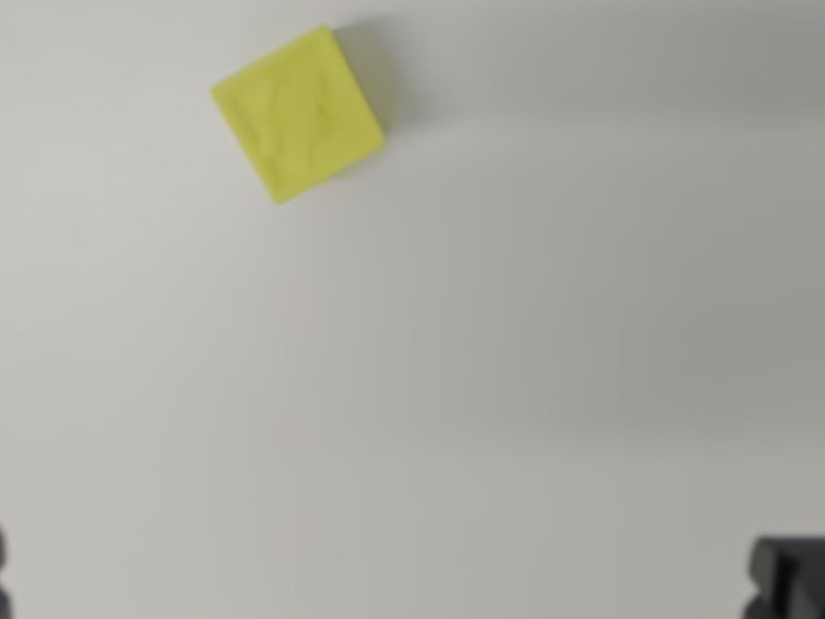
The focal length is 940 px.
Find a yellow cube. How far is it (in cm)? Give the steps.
Position in the image: (300, 114)
Endpoints: (267, 56), (334, 176)
Apparent size = sqrt((334 - 267)^2 + (176 - 56)^2) = 137 px
True size: about 5.5 cm
Distance from the camera = focal length * true size / apparent size = 940 * 5.5 / 137 = 37.7 cm
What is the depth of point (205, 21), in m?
0.428
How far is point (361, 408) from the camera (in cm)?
46.6
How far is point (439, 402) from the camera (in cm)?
46.4
